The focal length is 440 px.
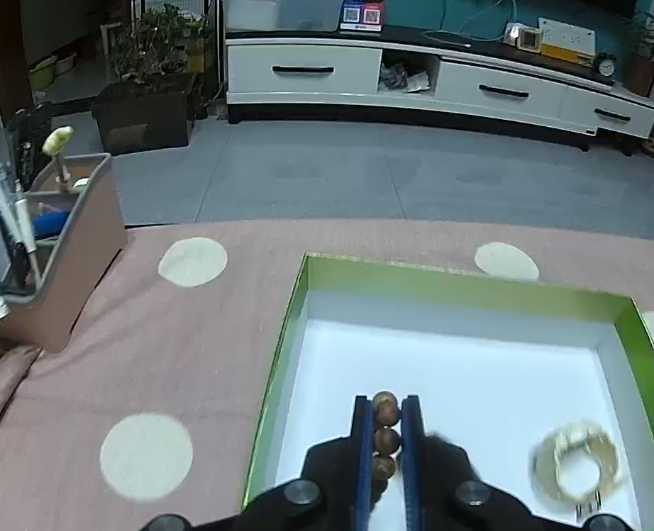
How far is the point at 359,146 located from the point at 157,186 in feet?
2.48

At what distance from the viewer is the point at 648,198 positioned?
1.55 metres

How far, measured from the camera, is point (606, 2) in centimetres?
150.6

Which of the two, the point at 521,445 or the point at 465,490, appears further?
the point at 521,445

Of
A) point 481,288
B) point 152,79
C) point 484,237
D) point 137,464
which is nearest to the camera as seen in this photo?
point 137,464

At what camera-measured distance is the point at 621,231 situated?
132.4 centimetres

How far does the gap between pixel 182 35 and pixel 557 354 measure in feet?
5.90

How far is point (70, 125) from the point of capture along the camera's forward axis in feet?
5.99

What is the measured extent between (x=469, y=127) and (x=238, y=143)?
98.6cm

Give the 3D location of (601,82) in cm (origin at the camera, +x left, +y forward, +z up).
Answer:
(-121.4, 157.5, 87.2)

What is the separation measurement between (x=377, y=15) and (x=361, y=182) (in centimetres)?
74.3

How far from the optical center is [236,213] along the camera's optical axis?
49.98 inches

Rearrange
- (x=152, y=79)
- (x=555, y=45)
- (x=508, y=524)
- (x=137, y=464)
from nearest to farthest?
(x=508, y=524), (x=137, y=464), (x=152, y=79), (x=555, y=45)

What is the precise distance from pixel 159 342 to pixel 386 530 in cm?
23.4

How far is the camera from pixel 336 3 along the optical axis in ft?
4.75

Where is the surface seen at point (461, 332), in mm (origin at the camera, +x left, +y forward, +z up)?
(-113, 352, -56)

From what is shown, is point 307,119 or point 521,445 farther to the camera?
point 307,119

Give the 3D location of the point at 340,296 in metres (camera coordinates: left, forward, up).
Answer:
(-0.011, 0.344, -0.024)

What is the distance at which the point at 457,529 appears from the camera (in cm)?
6.6

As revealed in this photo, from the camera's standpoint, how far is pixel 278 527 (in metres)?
0.07

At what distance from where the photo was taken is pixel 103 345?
34.1cm

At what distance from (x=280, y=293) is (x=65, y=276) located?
19.9cm

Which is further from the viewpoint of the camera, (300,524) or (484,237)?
(484,237)
